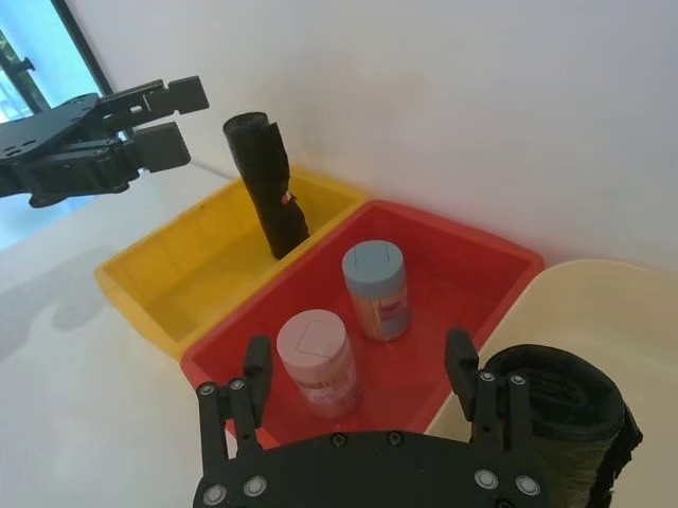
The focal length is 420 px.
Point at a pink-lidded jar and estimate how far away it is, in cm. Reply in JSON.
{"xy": [314, 343], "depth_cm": 28.7}
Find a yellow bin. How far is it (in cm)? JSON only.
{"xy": [177, 280], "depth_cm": 48.7}
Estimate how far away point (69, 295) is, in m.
0.52
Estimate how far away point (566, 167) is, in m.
0.30
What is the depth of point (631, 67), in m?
0.24
